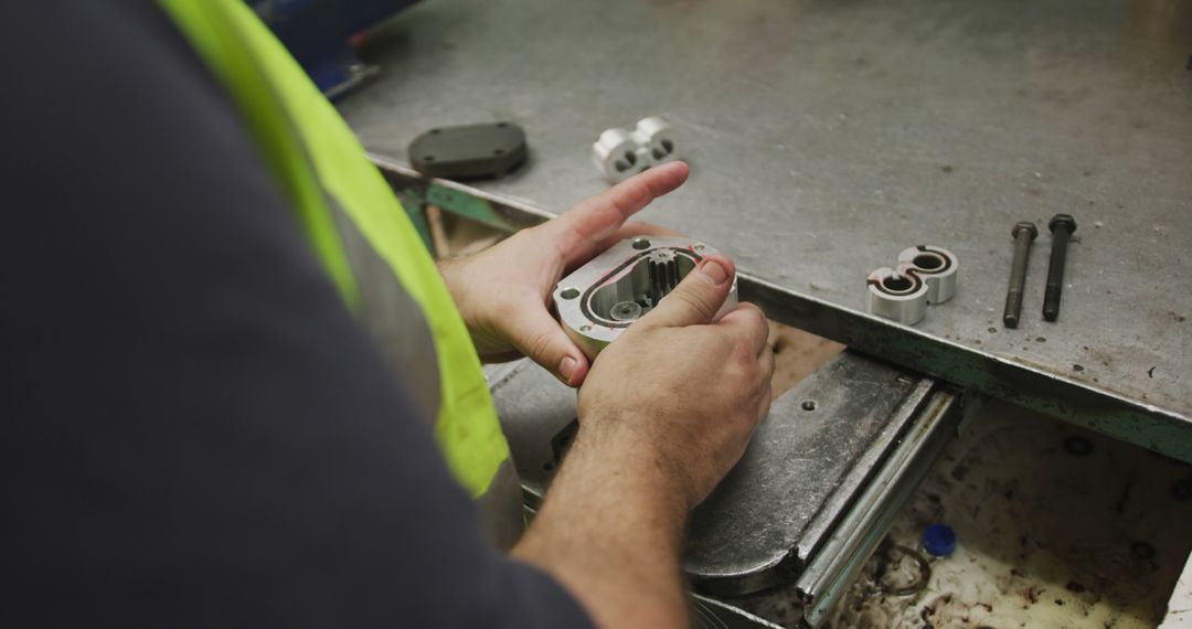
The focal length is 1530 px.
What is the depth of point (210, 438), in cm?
60.3
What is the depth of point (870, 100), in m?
1.277
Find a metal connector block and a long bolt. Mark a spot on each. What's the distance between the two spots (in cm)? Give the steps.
Metal connector block: at (626, 286), depth: about 99.1 cm
Long bolt: at (1056, 265), depth: about 100.7 cm
Difference in the image plane: about 28.3 cm
Depth difference = 100.7 - 99.1 = 1.6 cm
Total distance = sqrt(difference in the image plane^2 + depth difference^2) = sqrt(28.3^2 + 1.6^2) = 28.3 cm
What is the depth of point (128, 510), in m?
0.600
